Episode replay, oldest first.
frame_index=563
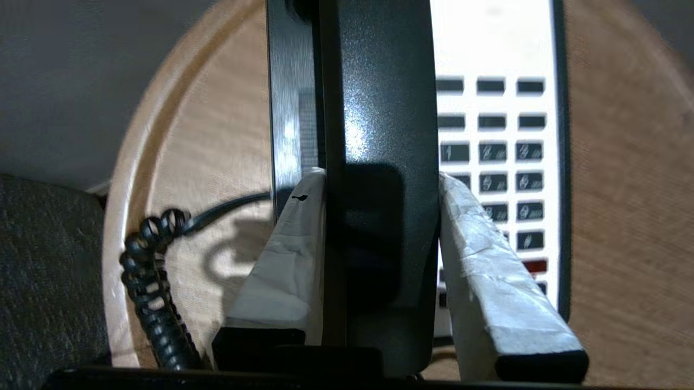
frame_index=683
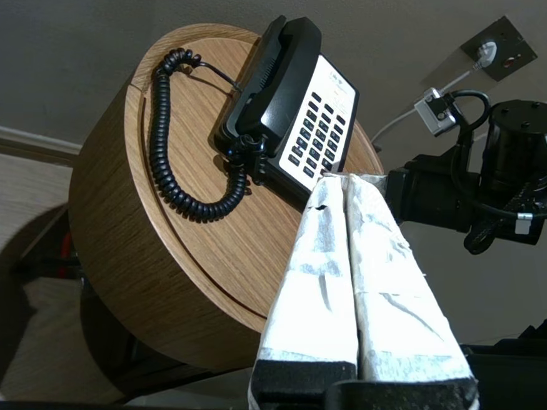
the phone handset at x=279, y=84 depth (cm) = 43.6
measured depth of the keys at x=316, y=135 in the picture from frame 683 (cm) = 47.8
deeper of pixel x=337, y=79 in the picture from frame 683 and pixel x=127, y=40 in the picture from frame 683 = pixel x=127, y=40 in the picture from frame 683
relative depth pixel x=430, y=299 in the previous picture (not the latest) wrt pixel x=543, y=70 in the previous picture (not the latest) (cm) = -6.1
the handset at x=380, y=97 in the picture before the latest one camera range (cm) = 11.8
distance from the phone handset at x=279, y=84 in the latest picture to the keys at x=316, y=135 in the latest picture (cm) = 7.7
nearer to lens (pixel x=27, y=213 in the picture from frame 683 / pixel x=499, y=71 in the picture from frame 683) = pixel x=499, y=71 in the picture from frame 683
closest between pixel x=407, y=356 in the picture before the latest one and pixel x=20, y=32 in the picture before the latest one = pixel x=407, y=356 in the picture before the latest one
